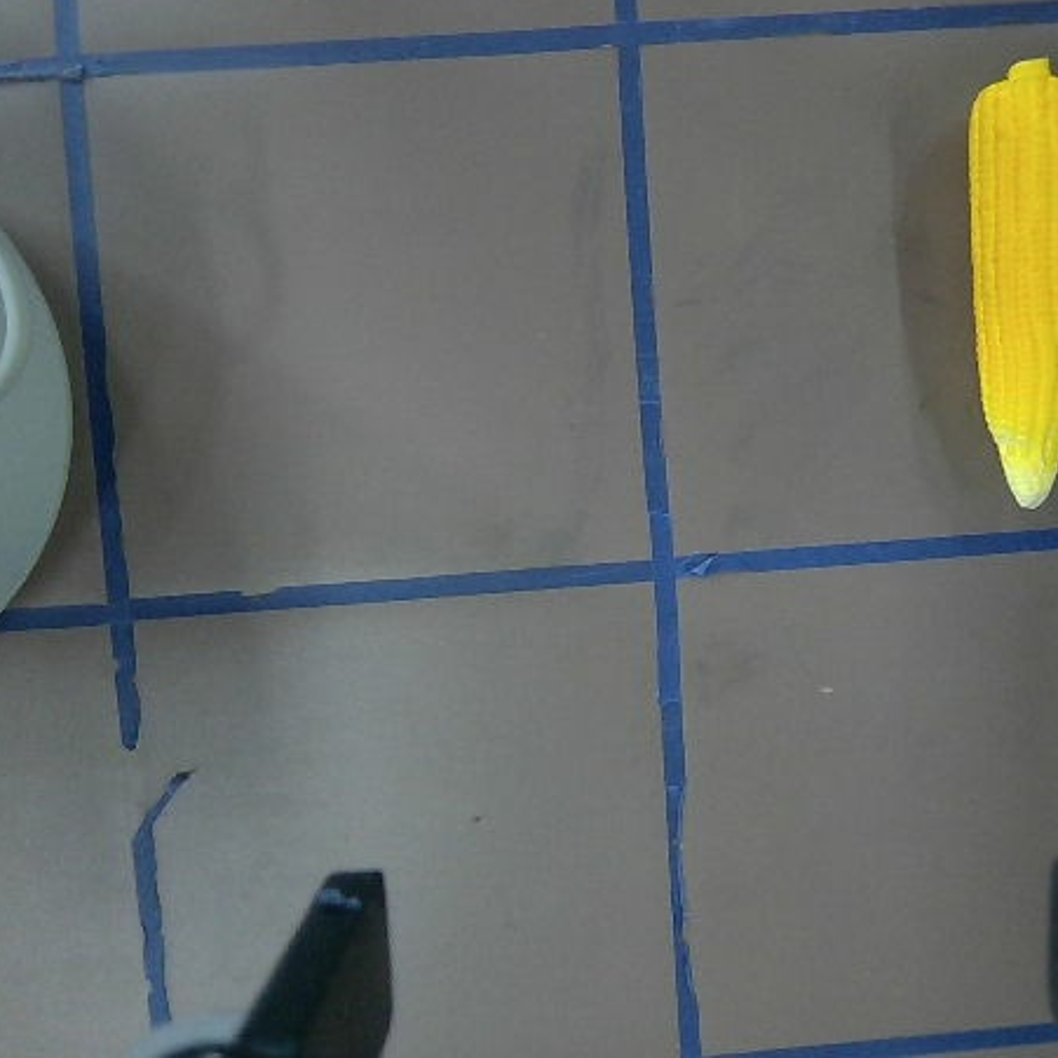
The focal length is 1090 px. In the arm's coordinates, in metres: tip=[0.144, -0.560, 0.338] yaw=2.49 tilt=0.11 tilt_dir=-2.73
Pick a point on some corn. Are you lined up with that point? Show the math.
Corn: pixel (1031, 120)
Where the gripper would land: (625, 621)
Offset right in the picture ~ 0.168 m
Offset up in the picture ~ 0.207 m
Picture right, in the arm's axes = (cos(yaw), sin(yaw)) = (cos(2.49), sin(2.49)) = (-0.795, 0.606)
Picture up, in the arm's axes = (-sin(yaw), cos(yaw)) = (-0.606, -0.795)
Move = offset right * picture right + offset up * picture up = 0.168 * (-0.795, 0.606) + 0.207 * (-0.606, -0.795) = (-0.259, -0.063) m
Goal = tip + move = (0.144, -0.560) + (-0.259, -0.063) = (-0.115, -0.623) m
Distance to move = sqrt((-0.259)**2 + (-0.063)**2) = 0.267 m
Lined up (within 0.02 m)? 0.267 >= 0.02, so no
